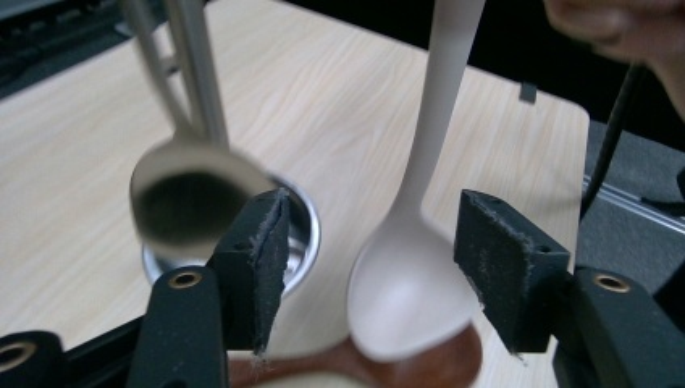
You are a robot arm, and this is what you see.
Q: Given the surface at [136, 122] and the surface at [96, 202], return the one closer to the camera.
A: the surface at [96, 202]
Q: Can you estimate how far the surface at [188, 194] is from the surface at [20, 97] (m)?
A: about 0.373 m
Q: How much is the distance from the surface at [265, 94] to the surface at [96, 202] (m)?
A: about 0.220 m
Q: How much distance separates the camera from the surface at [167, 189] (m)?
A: about 0.173 m
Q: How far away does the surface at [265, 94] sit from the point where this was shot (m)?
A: about 0.436 m
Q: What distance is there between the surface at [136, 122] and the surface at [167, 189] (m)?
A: about 0.265 m
